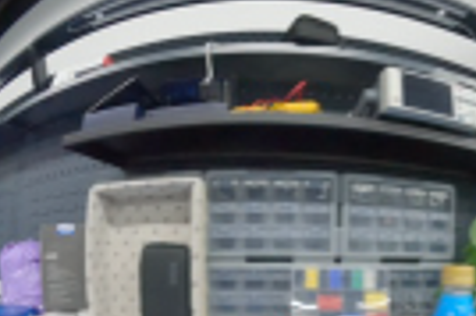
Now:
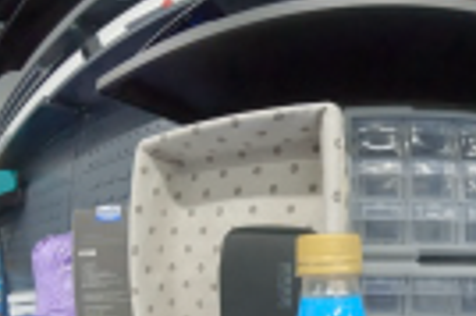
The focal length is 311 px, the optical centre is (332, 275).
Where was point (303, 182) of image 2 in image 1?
[182, 216]
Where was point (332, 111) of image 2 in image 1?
[197, 183]
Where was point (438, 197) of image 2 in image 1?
[258, 223]
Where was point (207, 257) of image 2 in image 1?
[128, 259]
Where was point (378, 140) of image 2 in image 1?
[224, 190]
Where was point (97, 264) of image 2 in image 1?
[58, 264]
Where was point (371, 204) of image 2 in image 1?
[219, 228]
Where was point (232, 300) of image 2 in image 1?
[146, 282]
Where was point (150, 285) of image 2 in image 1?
[96, 277]
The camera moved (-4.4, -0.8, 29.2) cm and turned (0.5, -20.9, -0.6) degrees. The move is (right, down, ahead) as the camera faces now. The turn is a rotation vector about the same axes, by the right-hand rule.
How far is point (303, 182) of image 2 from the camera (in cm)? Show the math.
Same point in image 1: (182, 216)
Lens distortion: too large to triangulate
Depth ≈ 34.6 cm
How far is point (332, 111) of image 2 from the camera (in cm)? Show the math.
Same point in image 1: (197, 183)
Lens distortion: too large to triangulate
Depth ≈ 25.8 cm
